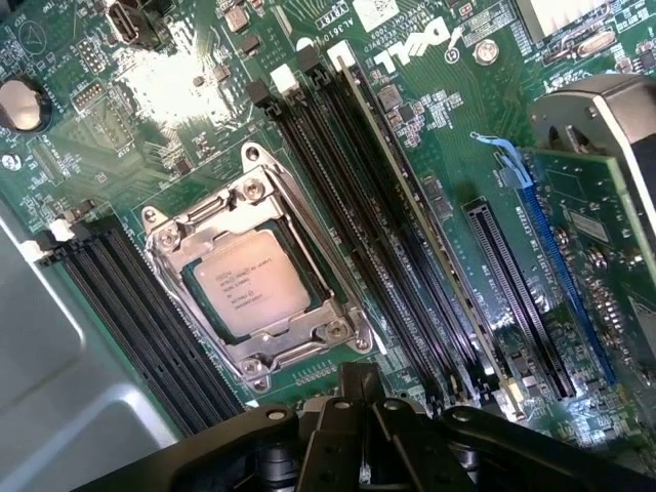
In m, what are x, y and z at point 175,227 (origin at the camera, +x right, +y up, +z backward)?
(-0.065, 0.010, -0.173)

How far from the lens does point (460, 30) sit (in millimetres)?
139

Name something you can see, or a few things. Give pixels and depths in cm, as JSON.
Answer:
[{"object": "metal-framed socket", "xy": [168, 231], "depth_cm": 17.4}, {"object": "cpu", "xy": [248, 283], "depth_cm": 17.3}]

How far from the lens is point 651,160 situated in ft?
0.263

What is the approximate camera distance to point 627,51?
0.438 ft

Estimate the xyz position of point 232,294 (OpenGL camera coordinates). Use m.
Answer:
(-0.041, -0.019, -0.176)

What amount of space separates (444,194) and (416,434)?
0.315 ft

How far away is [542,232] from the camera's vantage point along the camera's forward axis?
14.6cm

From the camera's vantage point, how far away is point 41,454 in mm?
160

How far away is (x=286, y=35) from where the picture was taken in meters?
0.148

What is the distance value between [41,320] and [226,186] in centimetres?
10.8

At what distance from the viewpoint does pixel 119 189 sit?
0.585 feet

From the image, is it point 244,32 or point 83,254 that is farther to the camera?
point 83,254

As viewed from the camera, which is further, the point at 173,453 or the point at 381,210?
the point at 381,210

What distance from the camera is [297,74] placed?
0.495 feet

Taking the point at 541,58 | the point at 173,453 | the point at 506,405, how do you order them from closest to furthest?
the point at 173,453
the point at 541,58
the point at 506,405

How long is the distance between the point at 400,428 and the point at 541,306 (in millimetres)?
103

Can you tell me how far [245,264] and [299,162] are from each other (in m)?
0.048
